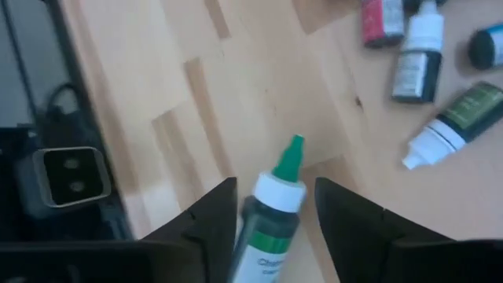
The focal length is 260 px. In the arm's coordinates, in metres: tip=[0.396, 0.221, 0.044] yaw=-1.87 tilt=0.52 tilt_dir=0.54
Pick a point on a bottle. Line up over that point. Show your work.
Bottle: at (270, 216)
Where the gripper would land: (294, 176)
Error right in the image ≈ -0.011 m
Error up in the image ≈ -0.020 m
Image right, in the arm's axes = (cos(yaw), sin(yaw)) = (cos(-1.87), sin(-1.87)) = (-0.295, -0.956)
Image up, in the arm's axes = (-sin(yaw), cos(yaw)) = (0.956, -0.295)
Move = error right × image right + error up × image up = -0.011 × (-0.295, -0.956) + (-0.020) × (0.956, -0.295) = (-0.016, 0.016) m
Target = tip + move = (0.396, 0.221) + (-0.016, 0.016) = (0.380, 0.237) m
Distance to move = √((-0.016)² + 0.016²) = 0.023 m
Lined up to begin with (within 0.02 m)? 0.023 ≥ 0.02, so no
